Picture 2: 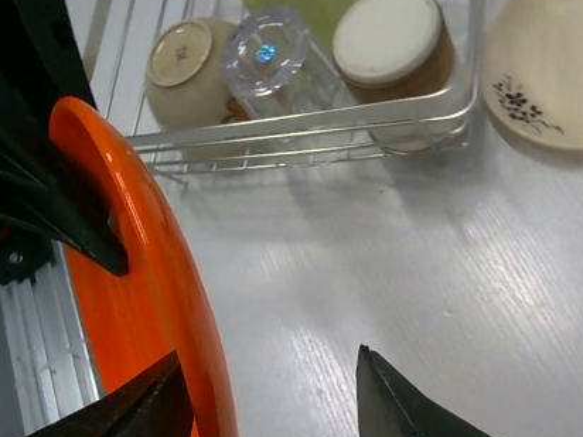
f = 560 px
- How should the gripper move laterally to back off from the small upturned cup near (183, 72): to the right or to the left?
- right
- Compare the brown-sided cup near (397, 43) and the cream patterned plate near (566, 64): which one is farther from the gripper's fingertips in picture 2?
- the cream patterned plate
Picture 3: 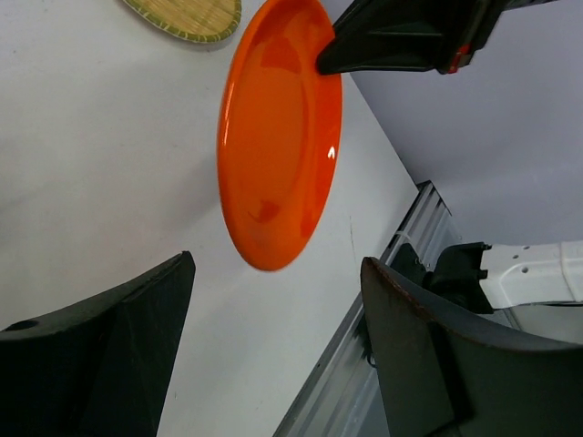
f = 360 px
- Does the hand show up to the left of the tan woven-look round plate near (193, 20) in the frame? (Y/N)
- N
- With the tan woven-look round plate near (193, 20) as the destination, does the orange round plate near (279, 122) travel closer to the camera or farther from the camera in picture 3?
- farther
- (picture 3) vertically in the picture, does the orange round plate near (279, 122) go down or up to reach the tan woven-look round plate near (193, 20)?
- up
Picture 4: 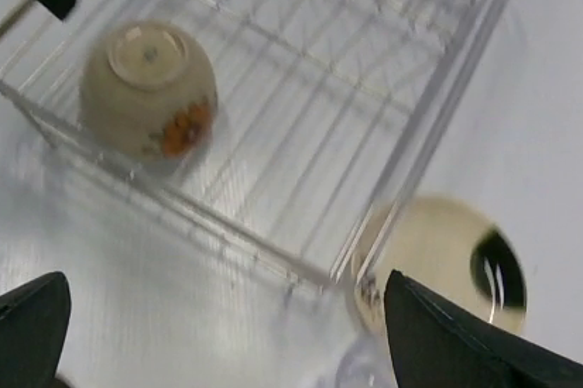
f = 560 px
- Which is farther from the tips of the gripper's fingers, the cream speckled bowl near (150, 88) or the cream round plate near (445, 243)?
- the cream round plate
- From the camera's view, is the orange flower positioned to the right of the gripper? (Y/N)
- N
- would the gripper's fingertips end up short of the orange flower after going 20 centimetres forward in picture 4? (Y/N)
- Y
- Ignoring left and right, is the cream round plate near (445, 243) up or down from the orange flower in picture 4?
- down
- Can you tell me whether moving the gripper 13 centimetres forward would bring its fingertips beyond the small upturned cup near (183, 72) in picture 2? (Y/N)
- N
